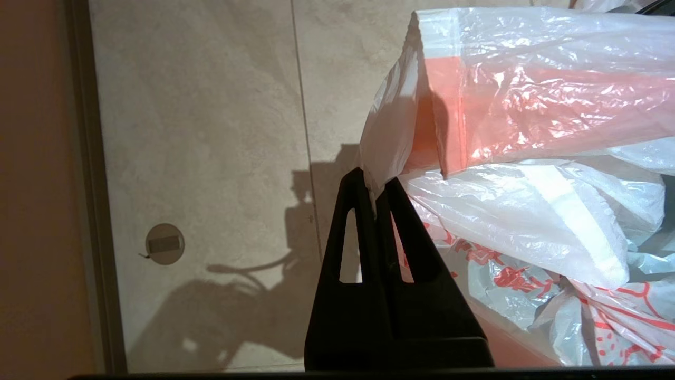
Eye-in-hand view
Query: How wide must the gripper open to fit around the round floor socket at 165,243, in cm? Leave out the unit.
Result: 5.8
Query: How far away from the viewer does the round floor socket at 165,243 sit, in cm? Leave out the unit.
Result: 48.4
